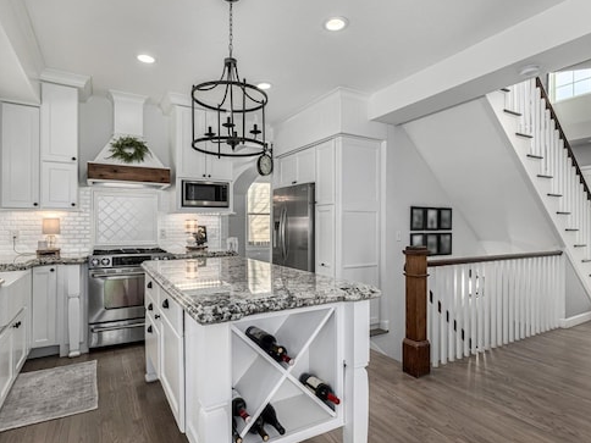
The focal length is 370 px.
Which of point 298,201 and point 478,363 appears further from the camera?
point 298,201

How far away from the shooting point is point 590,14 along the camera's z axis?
7.65ft

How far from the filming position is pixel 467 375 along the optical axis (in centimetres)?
303

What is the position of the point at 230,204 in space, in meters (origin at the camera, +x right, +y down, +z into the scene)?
(-0.81, -0.21, 4.54)

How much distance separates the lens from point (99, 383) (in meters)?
2.83

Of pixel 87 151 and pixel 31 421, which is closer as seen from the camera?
pixel 31 421

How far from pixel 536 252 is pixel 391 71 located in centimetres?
297

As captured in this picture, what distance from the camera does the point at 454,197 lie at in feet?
16.5

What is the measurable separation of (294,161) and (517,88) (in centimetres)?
259

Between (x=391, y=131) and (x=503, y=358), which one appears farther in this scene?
(x=391, y=131)

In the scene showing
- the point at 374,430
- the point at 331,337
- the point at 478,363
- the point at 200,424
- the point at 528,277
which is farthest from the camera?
the point at 528,277

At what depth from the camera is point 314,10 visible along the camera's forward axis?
2566 millimetres

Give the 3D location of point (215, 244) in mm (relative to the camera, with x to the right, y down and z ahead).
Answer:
(-1052, 307, 4807)

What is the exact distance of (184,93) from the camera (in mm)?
4116

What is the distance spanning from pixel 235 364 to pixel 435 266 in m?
2.25

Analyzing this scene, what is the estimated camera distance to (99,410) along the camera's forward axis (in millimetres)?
2424

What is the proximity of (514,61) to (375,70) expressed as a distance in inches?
46.3

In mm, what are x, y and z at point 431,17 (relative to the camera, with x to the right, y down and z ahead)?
(964, -1443, 2641)

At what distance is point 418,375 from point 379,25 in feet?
8.96

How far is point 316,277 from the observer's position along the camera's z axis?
2.00 meters

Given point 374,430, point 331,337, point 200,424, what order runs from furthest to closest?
1. point 374,430
2. point 331,337
3. point 200,424

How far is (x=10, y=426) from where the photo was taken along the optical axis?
2.21 m

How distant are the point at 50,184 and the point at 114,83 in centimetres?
123
